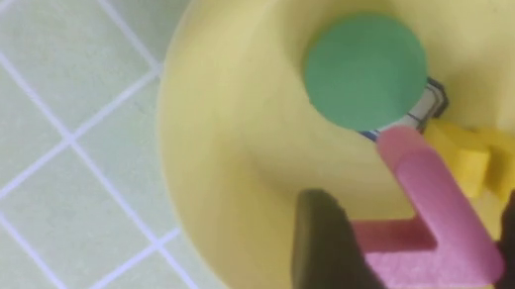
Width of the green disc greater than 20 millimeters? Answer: yes
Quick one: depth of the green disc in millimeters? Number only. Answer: 181
